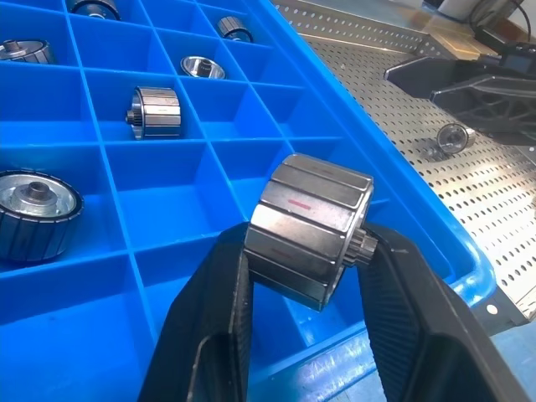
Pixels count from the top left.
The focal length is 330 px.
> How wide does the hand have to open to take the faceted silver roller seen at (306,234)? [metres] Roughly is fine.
0.03
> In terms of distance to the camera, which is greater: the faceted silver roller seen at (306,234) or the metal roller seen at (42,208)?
metal roller
